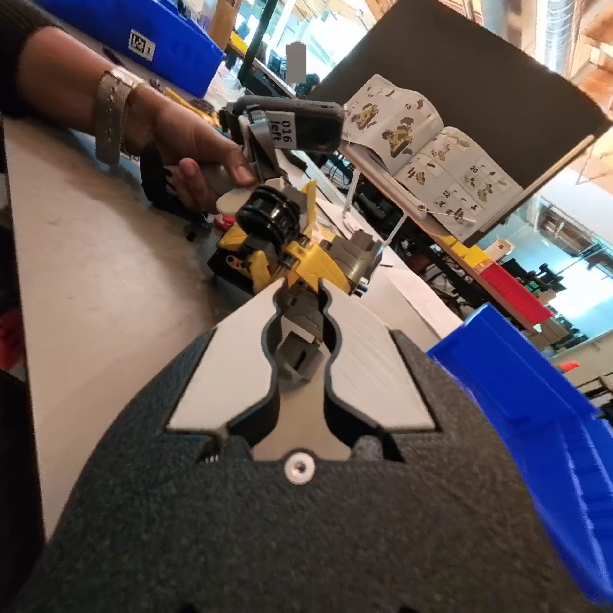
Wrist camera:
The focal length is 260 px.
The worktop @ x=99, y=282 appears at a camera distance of 6.8 in.
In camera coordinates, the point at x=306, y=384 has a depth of 8.6 in.
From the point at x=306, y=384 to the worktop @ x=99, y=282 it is 6.6 in.
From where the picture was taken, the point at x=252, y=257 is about 5.3 in away.
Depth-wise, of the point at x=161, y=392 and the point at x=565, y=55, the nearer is the point at x=161, y=392.
